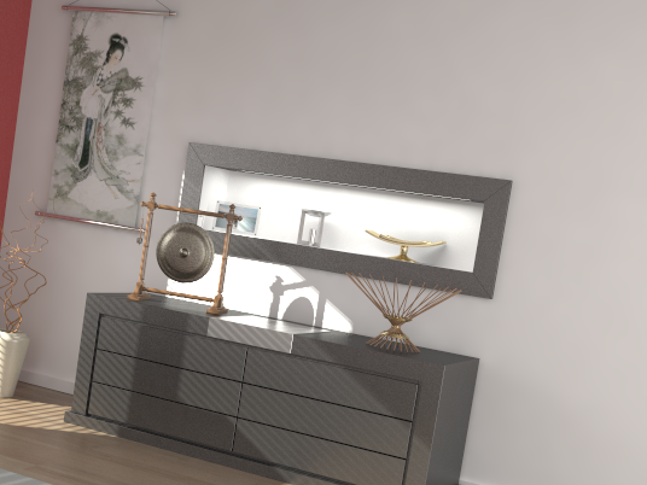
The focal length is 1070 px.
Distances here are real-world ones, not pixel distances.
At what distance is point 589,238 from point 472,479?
44.9 inches

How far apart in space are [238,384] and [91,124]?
5.84 ft

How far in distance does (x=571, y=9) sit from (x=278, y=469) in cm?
225

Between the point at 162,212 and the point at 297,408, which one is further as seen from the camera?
the point at 162,212

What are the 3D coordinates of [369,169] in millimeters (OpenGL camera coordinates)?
(206, 326, -4872)

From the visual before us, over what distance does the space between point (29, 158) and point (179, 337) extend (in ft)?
5.44

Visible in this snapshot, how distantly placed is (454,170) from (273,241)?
2.99 ft

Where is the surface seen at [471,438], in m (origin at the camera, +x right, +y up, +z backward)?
(0.64, -0.85, -4.65)

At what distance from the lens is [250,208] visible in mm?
5282

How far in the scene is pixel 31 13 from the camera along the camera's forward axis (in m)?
5.69

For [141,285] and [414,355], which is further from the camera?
[141,285]

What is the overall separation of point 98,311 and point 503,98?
6.59 ft

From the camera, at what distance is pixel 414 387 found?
4174 mm

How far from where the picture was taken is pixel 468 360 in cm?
445

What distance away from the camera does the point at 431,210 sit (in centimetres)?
503

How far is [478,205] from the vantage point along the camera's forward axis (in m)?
4.94

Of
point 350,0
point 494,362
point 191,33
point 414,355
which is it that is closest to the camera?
point 414,355

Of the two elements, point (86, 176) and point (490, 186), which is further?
point (86, 176)

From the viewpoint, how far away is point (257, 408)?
4.44 m

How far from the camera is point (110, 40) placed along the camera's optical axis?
17.9ft

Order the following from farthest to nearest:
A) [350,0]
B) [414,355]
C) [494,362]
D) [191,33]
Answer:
[191,33] → [350,0] → [494,362] → [414,355]

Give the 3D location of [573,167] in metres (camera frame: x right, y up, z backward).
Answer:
(1.03, 0.31, -4.54)

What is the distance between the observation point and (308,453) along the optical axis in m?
4.34
